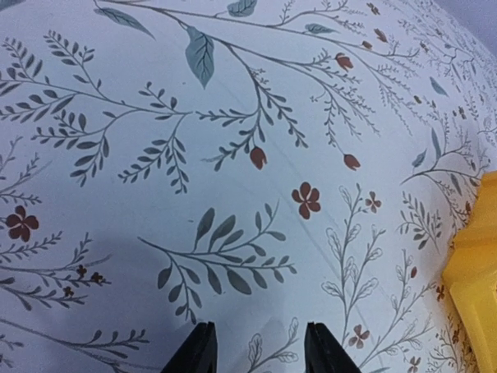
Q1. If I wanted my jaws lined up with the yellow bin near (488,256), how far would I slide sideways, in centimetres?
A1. Estimate: 14.3 cm to the right.

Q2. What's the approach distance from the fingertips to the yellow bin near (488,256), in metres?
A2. Approx. 0.041 m.

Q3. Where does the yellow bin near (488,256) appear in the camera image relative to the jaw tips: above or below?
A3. The yellow bin near (488,256) appears above the jaw tips in the camera image.

